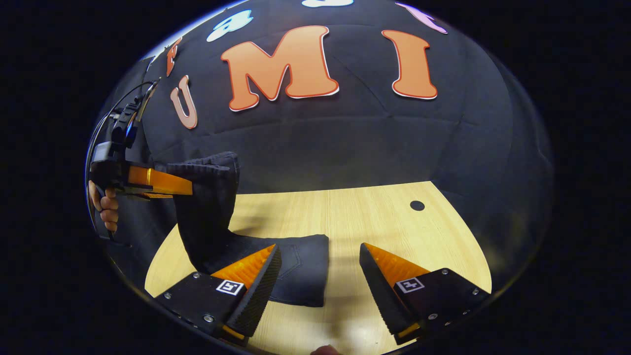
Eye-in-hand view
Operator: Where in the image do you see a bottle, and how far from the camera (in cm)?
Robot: not visible
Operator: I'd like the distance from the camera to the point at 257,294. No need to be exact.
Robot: about 7 cm
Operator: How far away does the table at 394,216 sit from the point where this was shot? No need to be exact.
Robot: about 40 cm
